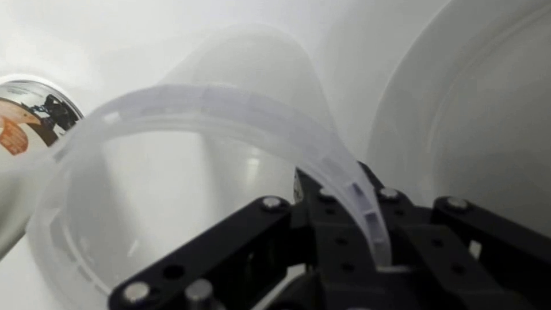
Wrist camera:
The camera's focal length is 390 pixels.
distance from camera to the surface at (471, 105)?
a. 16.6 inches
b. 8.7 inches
b
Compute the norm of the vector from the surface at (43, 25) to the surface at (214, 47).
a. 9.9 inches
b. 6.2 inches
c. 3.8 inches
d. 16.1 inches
c
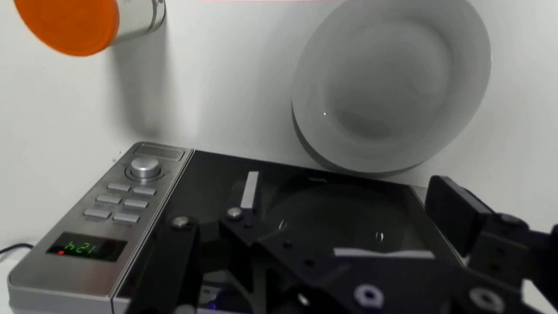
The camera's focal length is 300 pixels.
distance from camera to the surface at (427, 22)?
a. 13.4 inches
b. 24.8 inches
a
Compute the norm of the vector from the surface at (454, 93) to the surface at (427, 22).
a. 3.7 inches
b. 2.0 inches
a
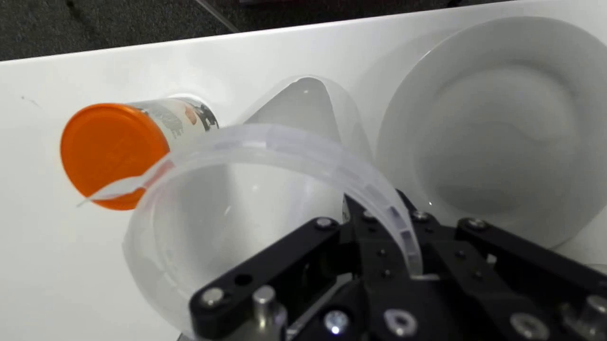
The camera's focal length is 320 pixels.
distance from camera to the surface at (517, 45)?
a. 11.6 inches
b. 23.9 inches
a
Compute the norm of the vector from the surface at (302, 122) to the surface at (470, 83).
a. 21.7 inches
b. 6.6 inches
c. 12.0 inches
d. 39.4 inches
b
